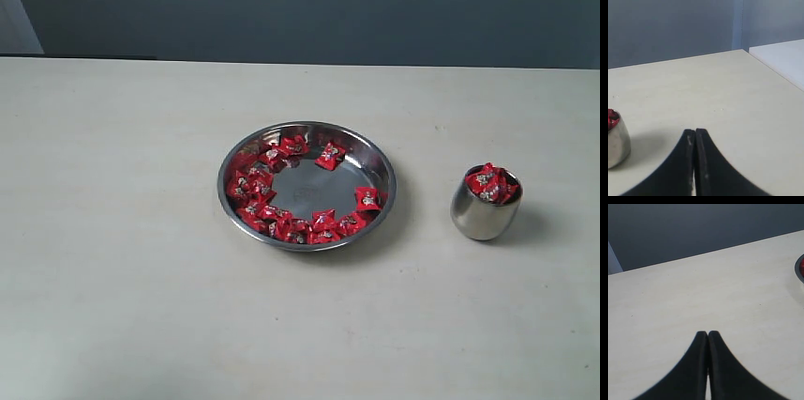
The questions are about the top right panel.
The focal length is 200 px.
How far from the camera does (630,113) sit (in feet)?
1.45

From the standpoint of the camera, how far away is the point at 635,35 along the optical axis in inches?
30.38

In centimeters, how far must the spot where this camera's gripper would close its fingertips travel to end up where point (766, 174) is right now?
23.3

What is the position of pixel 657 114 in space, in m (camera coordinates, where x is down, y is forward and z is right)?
(0.037, 0.437, -0.107)

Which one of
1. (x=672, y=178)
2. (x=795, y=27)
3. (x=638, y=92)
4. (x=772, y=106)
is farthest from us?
(x=795, y=27)

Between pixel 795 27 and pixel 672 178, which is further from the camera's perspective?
pixel 795 27

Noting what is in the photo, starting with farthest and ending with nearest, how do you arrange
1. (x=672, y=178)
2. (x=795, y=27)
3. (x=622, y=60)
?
1. (x=795, y=27)
2. (x=622, y=60)
3. (x=672, y=178)

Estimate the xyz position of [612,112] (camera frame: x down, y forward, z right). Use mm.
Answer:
(23, 325, -152)

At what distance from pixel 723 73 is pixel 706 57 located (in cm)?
13.9

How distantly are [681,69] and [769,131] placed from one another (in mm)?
336

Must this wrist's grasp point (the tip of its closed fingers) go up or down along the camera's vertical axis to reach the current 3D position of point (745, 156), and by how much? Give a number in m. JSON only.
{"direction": "down", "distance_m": 0.069}

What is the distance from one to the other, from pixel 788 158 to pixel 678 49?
2.083ft

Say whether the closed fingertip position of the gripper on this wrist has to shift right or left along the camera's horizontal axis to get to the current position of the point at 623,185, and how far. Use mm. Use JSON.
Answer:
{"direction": "left", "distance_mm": 117}

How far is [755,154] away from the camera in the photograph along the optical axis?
346 millimetres

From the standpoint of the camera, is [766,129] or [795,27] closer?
[766,129]

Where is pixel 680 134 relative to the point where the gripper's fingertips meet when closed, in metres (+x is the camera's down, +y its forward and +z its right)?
(0.042, 0.266, -0.044)

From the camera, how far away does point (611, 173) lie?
0.32 metres

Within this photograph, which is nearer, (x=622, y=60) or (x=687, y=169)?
(x=687, y=169)

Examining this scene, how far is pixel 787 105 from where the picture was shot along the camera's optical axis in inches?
17.83

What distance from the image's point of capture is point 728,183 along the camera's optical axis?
0.07m

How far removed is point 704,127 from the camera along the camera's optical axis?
1.314 ft

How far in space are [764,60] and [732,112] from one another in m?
0.30

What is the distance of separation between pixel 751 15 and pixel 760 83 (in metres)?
0.42

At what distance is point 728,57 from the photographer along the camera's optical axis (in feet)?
2.24

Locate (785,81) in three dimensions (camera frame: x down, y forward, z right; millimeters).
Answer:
(-44, 542, 210)

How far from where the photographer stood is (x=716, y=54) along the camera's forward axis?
71.6cm

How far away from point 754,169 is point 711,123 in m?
0.12
